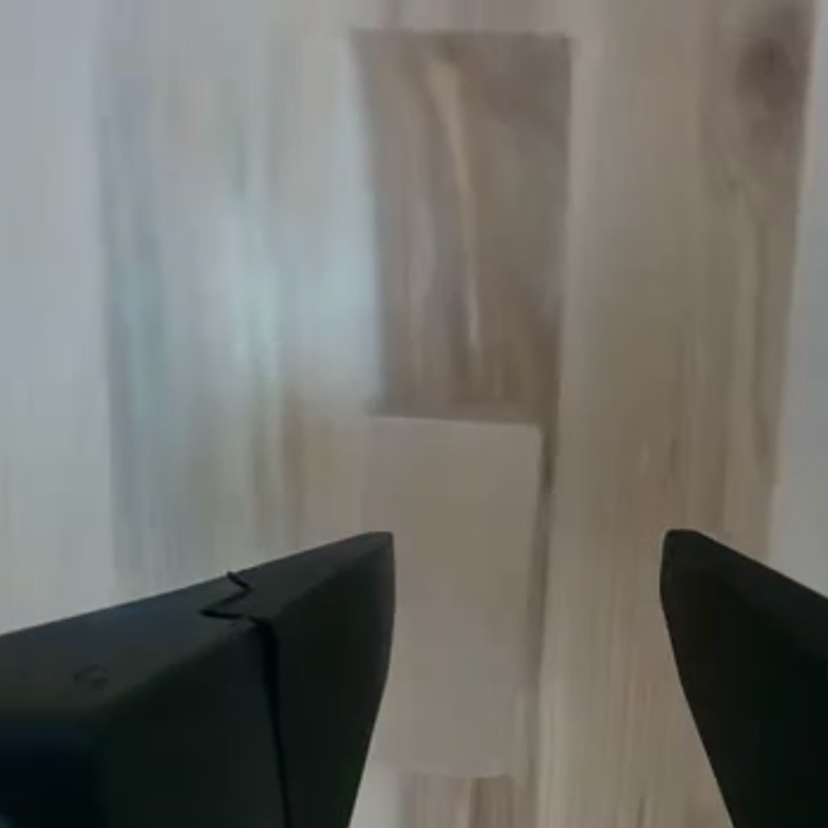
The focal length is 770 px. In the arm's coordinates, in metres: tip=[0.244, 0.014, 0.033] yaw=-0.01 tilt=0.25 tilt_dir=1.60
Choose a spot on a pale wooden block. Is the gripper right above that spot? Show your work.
Pale wooden block: at (454, 470)
Where the gripper would land: (512, 510)
Error right in the image ≈ -0.012 m
Error up in the image ≈ 0.008 m
Image right, in the arm's axes = (cos(yaw), sin(yaw)) = (cos(-0.01), sin(-0.01)) = (1.000, -0.010)
Image up, in the arm's axes = (-sin(yaw), cos(yaw)) = (0.010, 1.000)
Move = error right * image right + error up * image up = -0.012 * (1.000, -0.010) + 0.008 * (0.010, 1.000) = (-0.012, 0.008) m
Target = tip + move = (0.244, 0.014) + (-0.012, 0.008) = (0.232, 0.022) m
Distance to move = sqrt((-0.012)^2 + 0.008^2) = 0.014 m
Lined up (within 0.02 m)? 0.014 < 0.02, so yes
